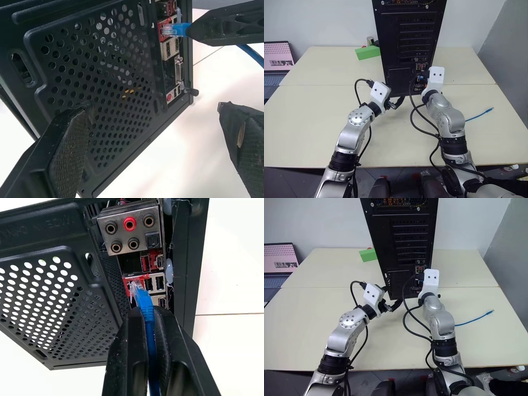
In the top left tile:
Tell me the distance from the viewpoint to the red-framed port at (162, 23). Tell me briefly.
The camera sees the red-framed port at (162, 23) at a depth of 18.8 cm.
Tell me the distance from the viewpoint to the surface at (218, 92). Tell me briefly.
The camera sees the surface at (218, 92) at a depth of 29.1 cm.
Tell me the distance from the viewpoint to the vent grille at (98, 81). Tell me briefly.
The camera sees the vent grille at (98, 81) at a depth of 15.4 cm.
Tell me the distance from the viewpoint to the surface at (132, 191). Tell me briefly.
The camera sees the surface at (132, 191) at a depth of 20.2 cm.
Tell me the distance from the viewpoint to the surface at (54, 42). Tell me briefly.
The camera sees the surface at (54, 42) at a depth of 12.1 cm.
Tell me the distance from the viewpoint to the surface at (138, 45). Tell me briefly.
The camera sees the surface at (138, 45) at a depth of 17.1 cm.
